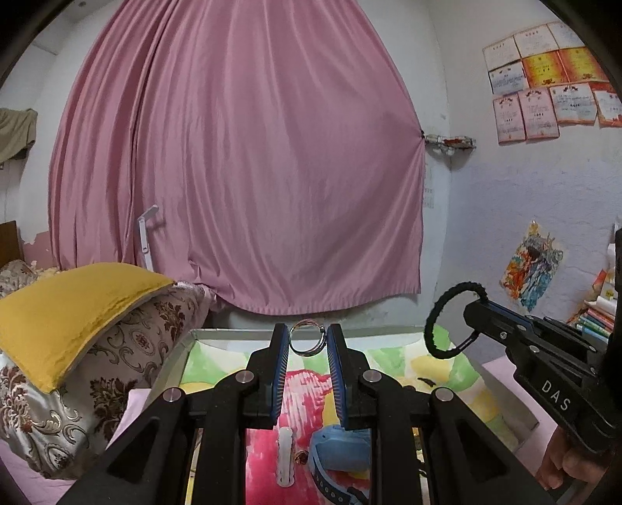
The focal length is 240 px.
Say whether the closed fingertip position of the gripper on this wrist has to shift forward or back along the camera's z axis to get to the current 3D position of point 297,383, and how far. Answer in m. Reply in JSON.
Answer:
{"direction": "forward", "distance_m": 0.114}

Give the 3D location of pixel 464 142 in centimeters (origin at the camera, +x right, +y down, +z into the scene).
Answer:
(87.5, -71.6, 98.0)

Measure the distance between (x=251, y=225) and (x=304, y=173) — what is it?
36.7 cm

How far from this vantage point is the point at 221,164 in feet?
3.446

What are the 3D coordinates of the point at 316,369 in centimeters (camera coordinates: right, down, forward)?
(1.1, 12.0, 27.5)

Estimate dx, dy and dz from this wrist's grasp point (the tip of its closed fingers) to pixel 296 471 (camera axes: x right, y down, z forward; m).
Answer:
(-0.008, 0.121, 0.006)

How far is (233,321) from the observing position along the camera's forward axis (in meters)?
1.286

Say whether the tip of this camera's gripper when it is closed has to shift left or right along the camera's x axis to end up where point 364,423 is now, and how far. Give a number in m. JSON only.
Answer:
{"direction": "right", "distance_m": 0.018}

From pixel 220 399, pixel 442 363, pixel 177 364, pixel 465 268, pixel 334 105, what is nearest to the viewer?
pixel 220 399

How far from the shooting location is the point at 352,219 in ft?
3.895

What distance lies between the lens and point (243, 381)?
0.238 ft

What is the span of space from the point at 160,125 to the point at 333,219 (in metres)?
1.090

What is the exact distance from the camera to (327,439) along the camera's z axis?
0.136 metres

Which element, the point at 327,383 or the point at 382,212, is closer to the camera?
the point at 327,383

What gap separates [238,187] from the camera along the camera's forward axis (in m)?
1.094

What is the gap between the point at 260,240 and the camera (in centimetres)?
118.7

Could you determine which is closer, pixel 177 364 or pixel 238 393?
pixel 238 393

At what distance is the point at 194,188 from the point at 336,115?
0.797 meters

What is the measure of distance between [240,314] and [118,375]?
936 mm

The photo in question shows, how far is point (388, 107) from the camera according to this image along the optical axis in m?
1.022

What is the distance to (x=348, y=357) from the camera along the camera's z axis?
0.090 meters

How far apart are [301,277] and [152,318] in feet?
2.652

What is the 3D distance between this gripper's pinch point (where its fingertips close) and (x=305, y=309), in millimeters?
1170

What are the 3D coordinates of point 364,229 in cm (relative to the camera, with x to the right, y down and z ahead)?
(29.8, -21.7, 122.0)

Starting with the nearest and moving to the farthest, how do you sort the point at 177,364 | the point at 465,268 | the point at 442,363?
the point at 177,364
the point at 442,363
the point at 465,268

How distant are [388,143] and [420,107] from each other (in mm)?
395

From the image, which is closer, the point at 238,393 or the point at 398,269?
the point at 238,393
